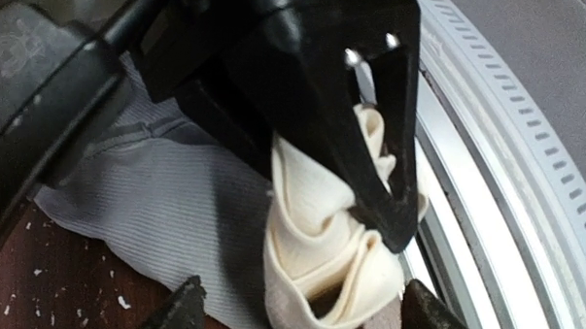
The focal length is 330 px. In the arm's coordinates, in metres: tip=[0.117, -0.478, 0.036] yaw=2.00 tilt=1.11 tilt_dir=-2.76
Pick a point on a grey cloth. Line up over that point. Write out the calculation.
Grey cloth: at (171, 201)
Going straight down, the gripper lands at: (301, 297)
Offset right in the picture ≈ -0.053 m
Offset up in the picture ≈ 0.038 m
Picture right, in the arm's axes = (cos(yaw), sin(yaw)) = (cos(2.00), sin(2.00)) = (-0.416, 0.909)
Picture up, in the arm's axes = (-sin(yaw), cos(yaw)) = (-0.909, -0.416)
Move = offset right * picture right + offset up * picture up = -0.053 * (-0.416, 0.909) + 0.038 * (-0.909, -0.416) = (-0.012, -0.064) m
Goal = tip + move = (0.117, -0.478) + (-0.012, -0.064) = (0.105, -0.542) m
Length of the move = sqrt((-0.012)^2 + (-0.064)^2) = 0.065 m
Lined up to begin with (within 0.02 m)? 0.065 >= 0.02, so no
